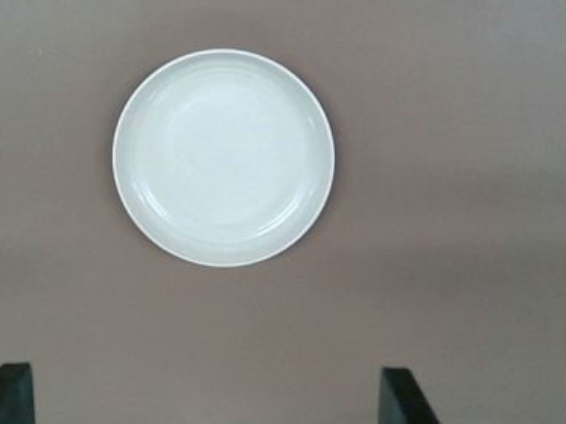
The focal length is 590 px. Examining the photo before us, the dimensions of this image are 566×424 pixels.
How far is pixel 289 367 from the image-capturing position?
607 millimetres

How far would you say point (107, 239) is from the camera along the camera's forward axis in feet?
1.842

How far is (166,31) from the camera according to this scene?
51.1 cm

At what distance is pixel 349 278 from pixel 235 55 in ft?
0.791

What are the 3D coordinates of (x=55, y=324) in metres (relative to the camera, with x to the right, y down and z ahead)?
(-0.227, 0.112, 0.582)

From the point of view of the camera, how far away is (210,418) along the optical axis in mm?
619

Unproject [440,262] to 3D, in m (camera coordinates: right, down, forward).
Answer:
(0.151, 0.048, 0.584)

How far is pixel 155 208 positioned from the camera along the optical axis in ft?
1.792

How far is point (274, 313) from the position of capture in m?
0.591

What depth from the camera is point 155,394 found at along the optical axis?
1.997 feet

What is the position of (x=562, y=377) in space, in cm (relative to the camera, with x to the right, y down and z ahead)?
(28.2, 16.7, 62.5)

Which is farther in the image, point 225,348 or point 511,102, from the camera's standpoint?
point 225,348

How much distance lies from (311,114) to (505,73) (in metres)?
0.183

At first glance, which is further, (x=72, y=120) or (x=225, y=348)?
(x=225, y=348)

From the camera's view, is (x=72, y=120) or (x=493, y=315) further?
(x=493, y=315)

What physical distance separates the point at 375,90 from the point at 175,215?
0.218 meters

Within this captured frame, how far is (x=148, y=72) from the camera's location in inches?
20.49

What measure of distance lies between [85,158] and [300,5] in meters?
0.242

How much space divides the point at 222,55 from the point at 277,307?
0.820ft

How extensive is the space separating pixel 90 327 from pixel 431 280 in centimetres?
33.9

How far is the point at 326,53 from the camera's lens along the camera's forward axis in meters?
0.524
